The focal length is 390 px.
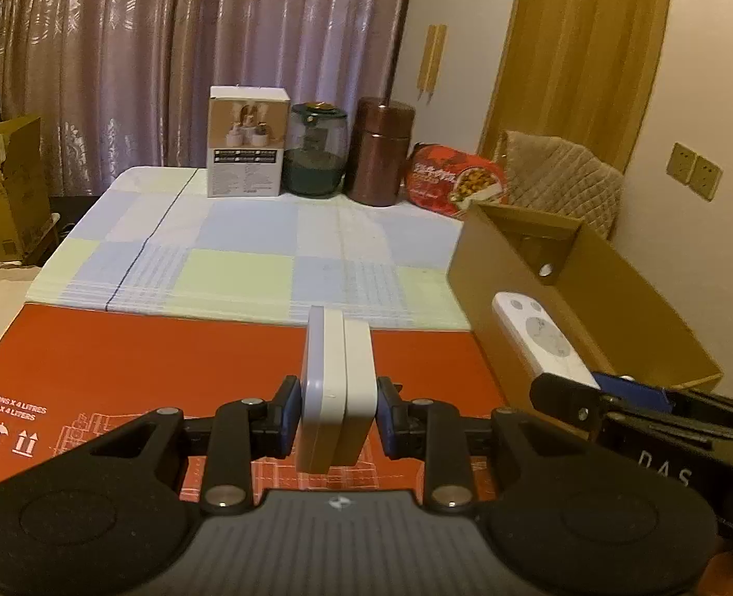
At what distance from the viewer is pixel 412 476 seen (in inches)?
12.12

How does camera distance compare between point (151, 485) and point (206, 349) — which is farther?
point (206, 349)

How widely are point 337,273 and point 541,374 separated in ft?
1.250

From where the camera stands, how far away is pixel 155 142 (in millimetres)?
1348

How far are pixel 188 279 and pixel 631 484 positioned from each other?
48.6 cm

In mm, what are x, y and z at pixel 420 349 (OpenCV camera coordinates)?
(62, 59, 441)

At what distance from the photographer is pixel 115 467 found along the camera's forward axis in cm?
5.9

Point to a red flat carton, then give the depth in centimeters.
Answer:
[167,371], 34.0 centimeters

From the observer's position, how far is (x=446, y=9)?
0.896 meters

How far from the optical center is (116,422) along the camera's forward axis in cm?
27.8

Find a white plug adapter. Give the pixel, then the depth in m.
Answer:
[336,376], 0.137 m

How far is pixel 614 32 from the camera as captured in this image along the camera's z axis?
0.642m

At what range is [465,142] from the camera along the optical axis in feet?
2.851

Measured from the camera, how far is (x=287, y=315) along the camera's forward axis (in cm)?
44.1

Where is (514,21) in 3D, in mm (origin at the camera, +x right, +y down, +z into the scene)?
(324, -578, 624)

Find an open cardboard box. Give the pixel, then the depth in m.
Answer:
(484, 251), 0.452 m

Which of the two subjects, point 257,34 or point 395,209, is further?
point 257,34

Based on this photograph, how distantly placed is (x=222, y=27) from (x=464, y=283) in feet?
4.383

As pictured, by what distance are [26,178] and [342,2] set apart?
1262 mm

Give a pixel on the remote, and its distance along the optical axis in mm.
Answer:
(538, 337), 197 mm

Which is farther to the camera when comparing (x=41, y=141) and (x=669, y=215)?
(x=41, y=141)
